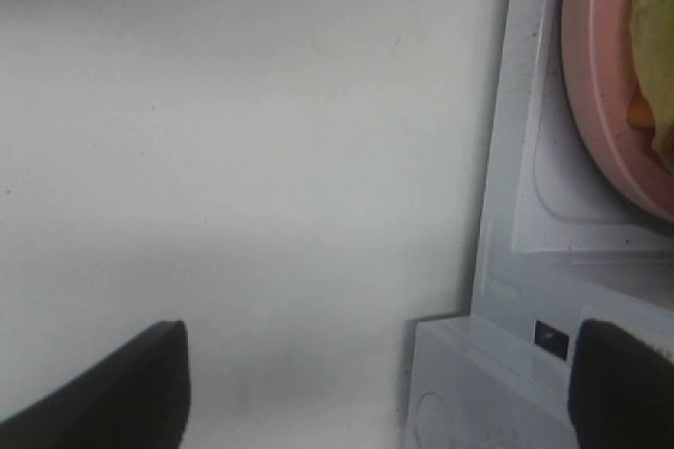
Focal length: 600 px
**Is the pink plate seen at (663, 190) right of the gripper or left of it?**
right

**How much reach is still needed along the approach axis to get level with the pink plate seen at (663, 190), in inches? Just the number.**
8

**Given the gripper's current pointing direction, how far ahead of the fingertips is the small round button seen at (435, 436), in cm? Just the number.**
14

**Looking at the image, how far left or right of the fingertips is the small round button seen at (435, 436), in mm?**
right: 29

